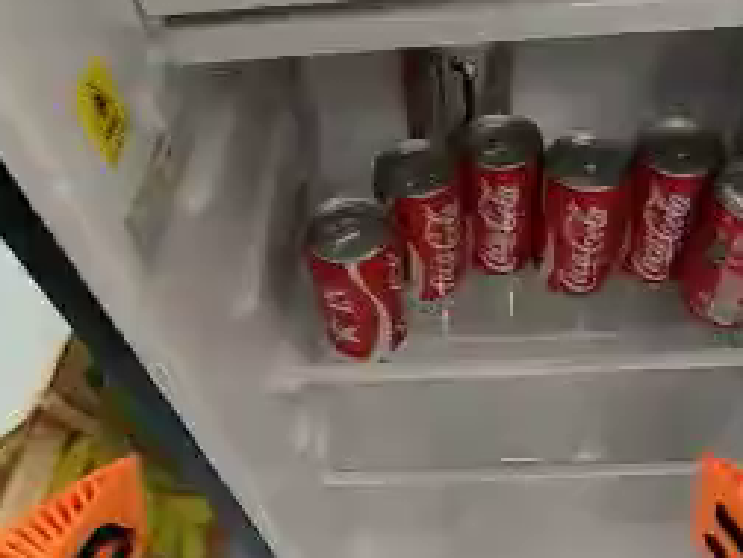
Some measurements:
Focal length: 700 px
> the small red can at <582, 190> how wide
5.2 centimeters
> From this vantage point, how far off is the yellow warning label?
26.2 centimeters
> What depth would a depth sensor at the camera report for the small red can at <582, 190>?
42.3 centimeters
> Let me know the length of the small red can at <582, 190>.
10.7 centimeters
